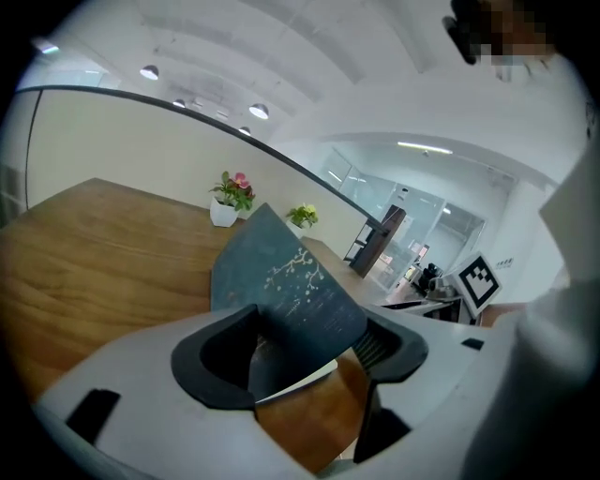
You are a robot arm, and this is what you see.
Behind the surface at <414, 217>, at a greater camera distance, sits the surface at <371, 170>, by 82.1 cm.
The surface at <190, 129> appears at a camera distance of 28.0 cm.
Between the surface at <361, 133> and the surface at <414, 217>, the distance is 212.9 cm.
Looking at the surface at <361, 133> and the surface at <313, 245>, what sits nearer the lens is the surface at <313, 245>.
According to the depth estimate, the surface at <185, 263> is 19.3 cm from the camera.
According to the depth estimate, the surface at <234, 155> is 38.2 cm from the camera.
